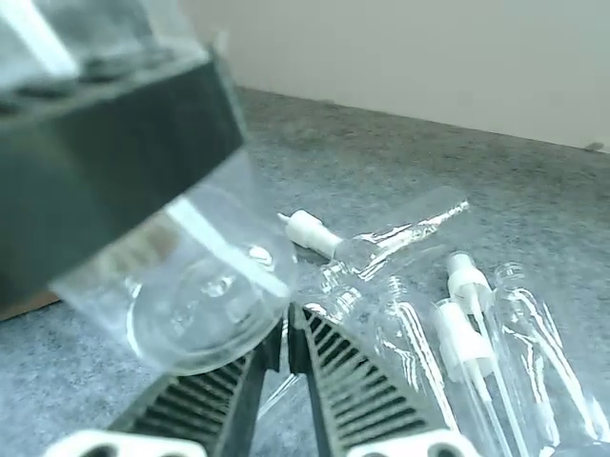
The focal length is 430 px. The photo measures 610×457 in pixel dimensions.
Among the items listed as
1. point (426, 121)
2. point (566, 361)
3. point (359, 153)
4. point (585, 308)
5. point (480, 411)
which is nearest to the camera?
point (480, 411)

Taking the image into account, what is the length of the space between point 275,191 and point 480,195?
166 millimetres

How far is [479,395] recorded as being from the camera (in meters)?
0.213

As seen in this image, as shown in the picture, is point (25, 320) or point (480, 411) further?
point (25, 320)

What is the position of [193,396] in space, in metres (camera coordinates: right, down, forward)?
(-0.025, 0.035, 0.089)

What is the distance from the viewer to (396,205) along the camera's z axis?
0.338 m

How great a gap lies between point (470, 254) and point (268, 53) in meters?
0.326

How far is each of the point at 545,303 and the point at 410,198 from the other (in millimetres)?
126

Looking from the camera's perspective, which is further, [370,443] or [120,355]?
[120,355]

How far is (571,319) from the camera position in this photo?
0.248 m

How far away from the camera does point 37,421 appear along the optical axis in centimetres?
21.0

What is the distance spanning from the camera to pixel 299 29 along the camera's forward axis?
44.7cm

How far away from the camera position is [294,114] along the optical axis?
46.9 cm

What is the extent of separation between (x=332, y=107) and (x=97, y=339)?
33.8cm

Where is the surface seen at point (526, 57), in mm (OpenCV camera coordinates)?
(180, -146, 368)

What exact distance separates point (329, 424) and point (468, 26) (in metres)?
0.383

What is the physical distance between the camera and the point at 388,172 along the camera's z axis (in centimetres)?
37.4

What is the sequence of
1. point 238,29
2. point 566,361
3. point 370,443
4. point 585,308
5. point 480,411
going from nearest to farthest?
point 370,443 < point 480,411 < point 566,361 < point 585,308 < point 238,29

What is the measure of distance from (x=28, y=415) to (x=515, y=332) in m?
0.259

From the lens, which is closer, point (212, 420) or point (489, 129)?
point (212, 420)

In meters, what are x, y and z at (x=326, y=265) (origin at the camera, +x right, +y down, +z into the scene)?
(0.007, 0.025, 0.288)

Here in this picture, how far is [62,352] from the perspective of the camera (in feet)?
0.791

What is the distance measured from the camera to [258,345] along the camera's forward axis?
0.111 m
